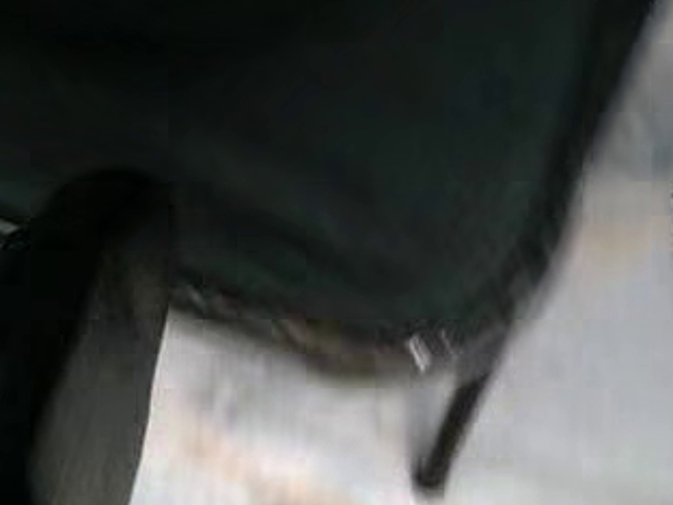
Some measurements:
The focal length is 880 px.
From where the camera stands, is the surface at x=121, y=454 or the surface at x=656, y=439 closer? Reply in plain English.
The nearer one is the surface at x=121, y=454.
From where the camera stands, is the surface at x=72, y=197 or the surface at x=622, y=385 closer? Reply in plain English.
The nearer one is the surface at x=72, y=197.
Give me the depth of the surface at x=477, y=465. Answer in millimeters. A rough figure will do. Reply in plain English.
698 mm or so.
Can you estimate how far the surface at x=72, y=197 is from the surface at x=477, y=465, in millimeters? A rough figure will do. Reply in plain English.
I'd say 650 mm.
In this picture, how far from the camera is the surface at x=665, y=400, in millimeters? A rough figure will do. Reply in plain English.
About 705 mm.
